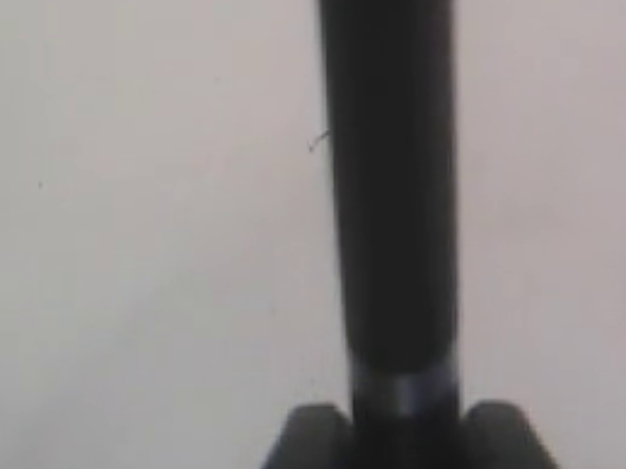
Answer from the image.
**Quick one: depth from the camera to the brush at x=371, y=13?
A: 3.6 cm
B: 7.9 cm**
B

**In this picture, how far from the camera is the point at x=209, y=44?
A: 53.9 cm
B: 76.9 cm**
A

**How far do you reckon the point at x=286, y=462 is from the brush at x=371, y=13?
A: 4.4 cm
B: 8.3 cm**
A

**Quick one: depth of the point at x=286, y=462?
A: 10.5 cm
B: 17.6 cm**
A

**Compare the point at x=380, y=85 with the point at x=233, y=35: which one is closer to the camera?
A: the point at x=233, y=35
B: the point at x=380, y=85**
B

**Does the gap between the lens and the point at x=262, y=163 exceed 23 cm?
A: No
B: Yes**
B

